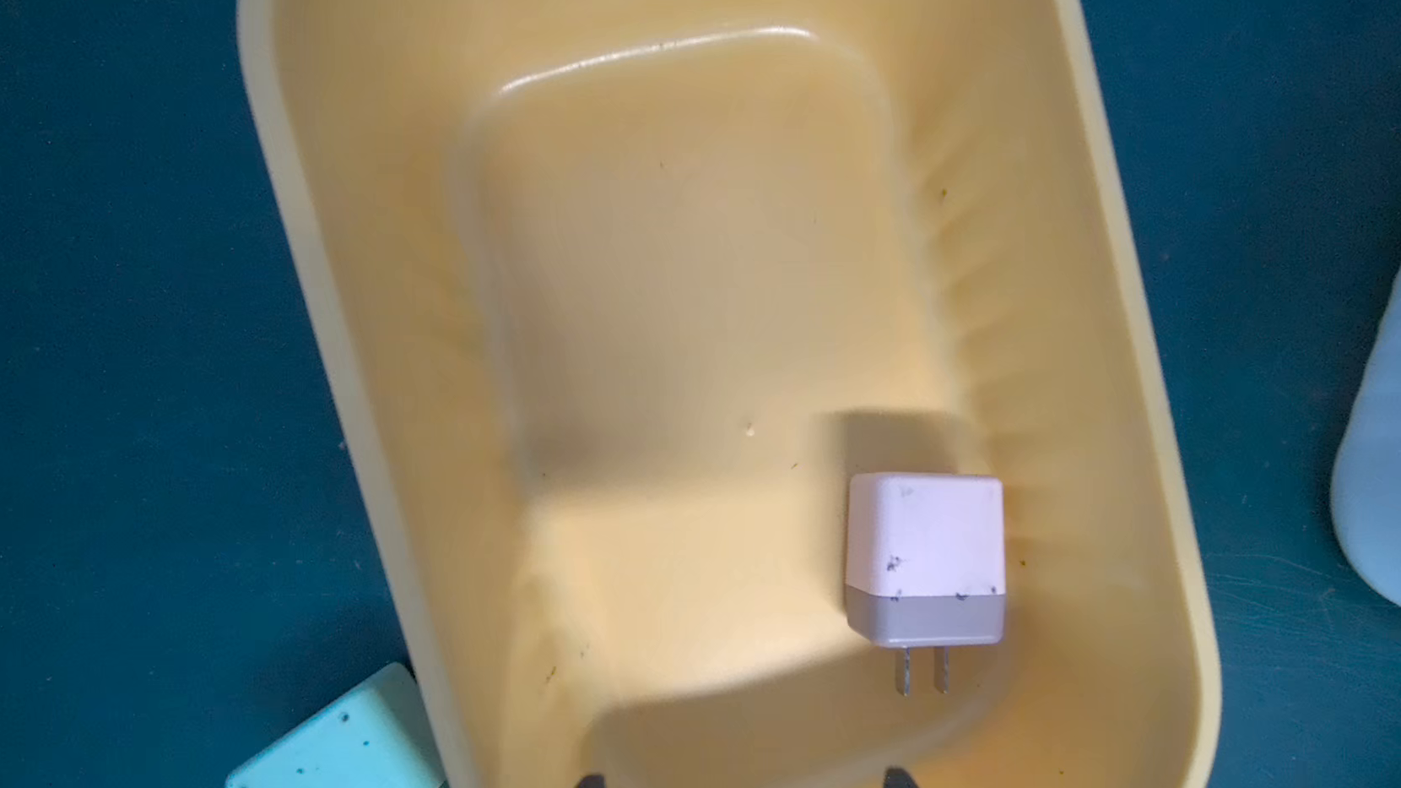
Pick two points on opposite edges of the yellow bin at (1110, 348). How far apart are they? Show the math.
True span ≈ 16.0 cm
Edges: (360, 484), (1148, 315)
Span in pixels = √((1148 − 360)² + (484 − 315)²) = 806 px
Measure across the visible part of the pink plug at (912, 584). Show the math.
True span ≈ 4.5 cm
Edges: (844, 584), (1005, 584)
Span in pixels = 1005 − 844 = 161 px
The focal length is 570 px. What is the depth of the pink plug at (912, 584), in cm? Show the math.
Distance from the camera = focal length × true span / span in pixels = 570 × 4.5 / 161 = 15.9 cm
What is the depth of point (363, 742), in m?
0.141
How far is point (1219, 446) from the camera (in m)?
0.202
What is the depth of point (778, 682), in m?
0.178
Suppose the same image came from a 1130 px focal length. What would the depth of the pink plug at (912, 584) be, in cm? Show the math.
Distance from the camera = focal length × true span / span in pixels = 1130 × 4.5 / 161 = 31.6 cm
